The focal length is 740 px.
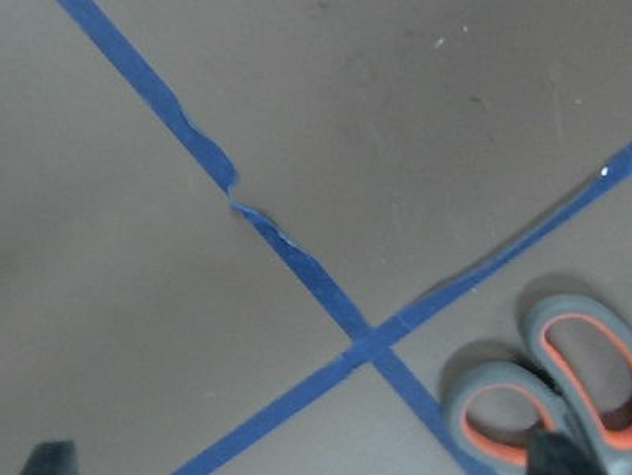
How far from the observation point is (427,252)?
28.5 centimetres

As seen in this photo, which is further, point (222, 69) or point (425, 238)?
point (425, 238)

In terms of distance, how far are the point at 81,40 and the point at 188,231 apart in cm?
8.1

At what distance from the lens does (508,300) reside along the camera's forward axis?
293mm

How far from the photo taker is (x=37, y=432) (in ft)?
0.995

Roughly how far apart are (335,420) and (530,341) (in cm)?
8.2

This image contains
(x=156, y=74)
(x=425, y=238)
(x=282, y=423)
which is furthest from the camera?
(x=282, y=423)

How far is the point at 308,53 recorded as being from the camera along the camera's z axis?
0.261 meters

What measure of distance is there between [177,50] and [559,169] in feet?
0.475

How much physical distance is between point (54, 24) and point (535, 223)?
0.190 metres

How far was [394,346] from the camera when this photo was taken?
0.974ft

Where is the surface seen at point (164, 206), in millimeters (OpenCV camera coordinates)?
(-57, -12, 276)

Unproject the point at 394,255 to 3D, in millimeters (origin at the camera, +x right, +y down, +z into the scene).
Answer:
(29, 7, 285)

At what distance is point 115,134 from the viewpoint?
0.267 meters

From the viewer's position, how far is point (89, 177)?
10.67 inches

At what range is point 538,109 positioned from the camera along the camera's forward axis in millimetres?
270

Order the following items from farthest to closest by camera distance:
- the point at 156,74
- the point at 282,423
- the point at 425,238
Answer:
the point at 282,423, the point at 425,238, the point at 156,74

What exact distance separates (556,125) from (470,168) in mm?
33

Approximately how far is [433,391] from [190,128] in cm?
14.1

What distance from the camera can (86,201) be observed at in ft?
0.898

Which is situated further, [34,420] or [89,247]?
[34,420]

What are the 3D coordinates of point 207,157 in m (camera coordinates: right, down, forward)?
(-0.040, -0.030, 0.271)

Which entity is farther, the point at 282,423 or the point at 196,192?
the point at 282,423
